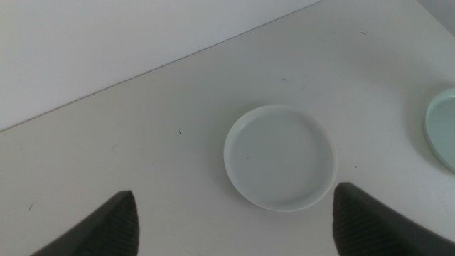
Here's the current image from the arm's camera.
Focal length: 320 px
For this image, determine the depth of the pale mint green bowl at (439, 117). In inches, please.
Looks like 24 inches.

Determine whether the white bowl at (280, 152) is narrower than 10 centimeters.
no

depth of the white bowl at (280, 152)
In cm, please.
Around 57 centimeters.

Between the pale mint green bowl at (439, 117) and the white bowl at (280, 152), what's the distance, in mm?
Just about 306 millimeters.

